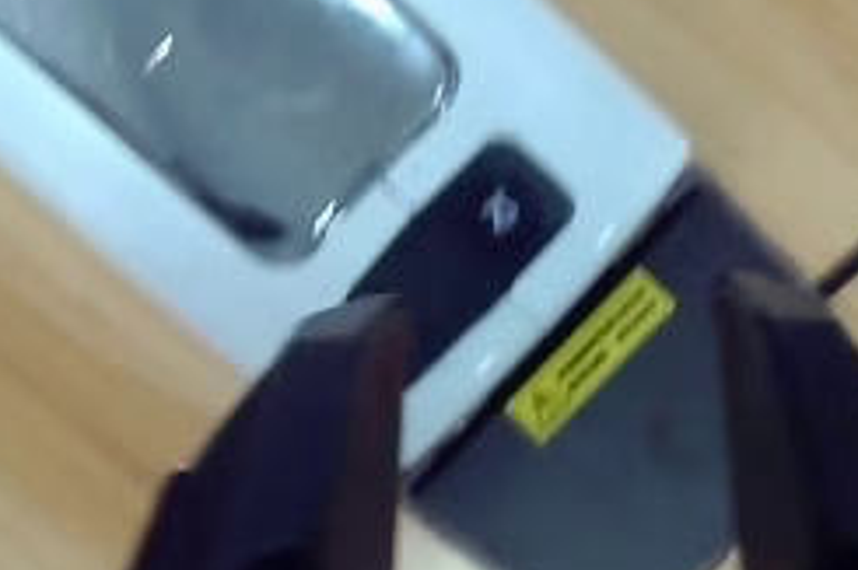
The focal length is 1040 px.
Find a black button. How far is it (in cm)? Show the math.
Location: (457, 257)
Endpoints: (418, 215), (500, 296)
Span in the image = √((500 - 418)² + (296 - 215)²) = 115 px
Actual span ≈ 2.0 cm
Depth = focal length × actual span / span in the image = 1040 × 2.0 / 115 = 18.1 cm
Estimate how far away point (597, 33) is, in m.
0.40
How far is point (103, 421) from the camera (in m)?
0.40
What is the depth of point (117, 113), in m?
0.18
